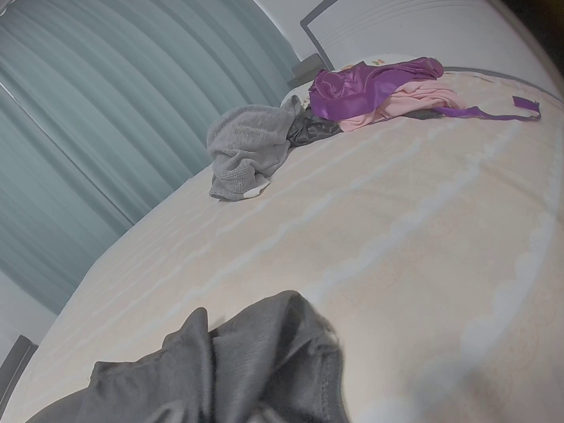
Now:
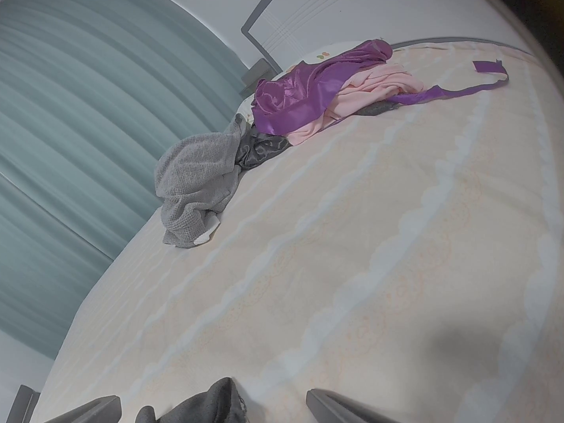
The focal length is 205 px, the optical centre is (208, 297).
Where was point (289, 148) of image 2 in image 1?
[340, 133]
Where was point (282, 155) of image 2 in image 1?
[333, 138]
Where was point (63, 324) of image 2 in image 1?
[72, 281]
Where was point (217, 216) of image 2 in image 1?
[267, 178]
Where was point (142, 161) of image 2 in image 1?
[179, 131]
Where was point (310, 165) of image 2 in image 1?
[361, 146]
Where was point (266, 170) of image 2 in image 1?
[317, 147]
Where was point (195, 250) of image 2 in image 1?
[243, 202]
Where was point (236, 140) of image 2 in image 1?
[291, 117]
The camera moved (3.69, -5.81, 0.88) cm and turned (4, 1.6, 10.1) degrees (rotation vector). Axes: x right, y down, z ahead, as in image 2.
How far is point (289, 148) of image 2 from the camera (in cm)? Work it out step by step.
Same point in image 1: (340, 133)
Lens distortion: too large to triangulate
Depth ≈ 26.1 cm
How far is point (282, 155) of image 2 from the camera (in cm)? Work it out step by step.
Same point in image 1: (333, 138)
Lens distortion: too large to triangulate
Depth ≈ 26.1 cm
